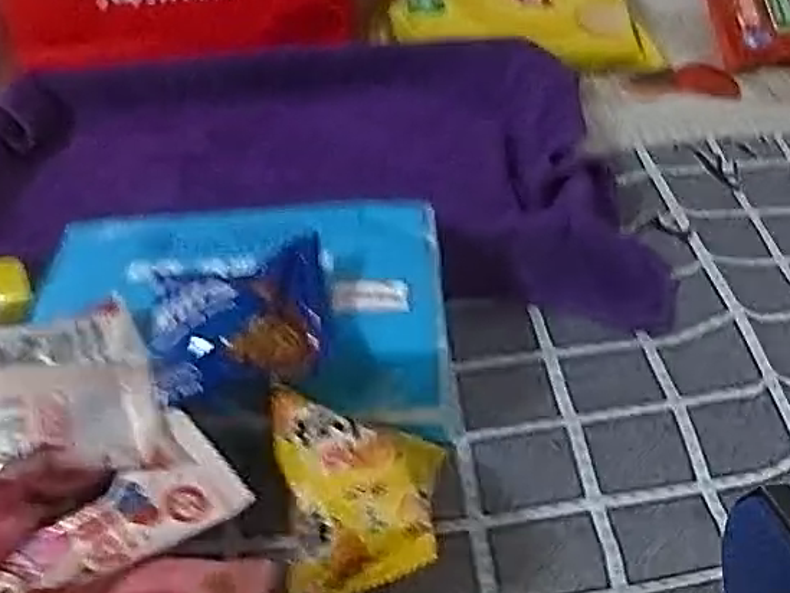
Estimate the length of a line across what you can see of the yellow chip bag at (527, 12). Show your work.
True size ≈ 16.9 cm
Edge pixels: (387, 0), (641, 23)
Size in the image = √((641 - 387)² + (23 - 0)²) = 255 px
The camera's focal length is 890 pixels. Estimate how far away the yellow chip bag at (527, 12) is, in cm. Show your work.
Distance = focal length × true size / size in the image = 890 × 16.9 / 255 = 59.0 cm
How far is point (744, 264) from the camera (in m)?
0.382
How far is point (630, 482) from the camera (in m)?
0.296
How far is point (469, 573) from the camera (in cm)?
27.5
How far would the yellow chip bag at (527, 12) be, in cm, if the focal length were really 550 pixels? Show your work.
Distance = focal length × true size / size in the image = 550 × 16.9 / 255 = 36.5 cm
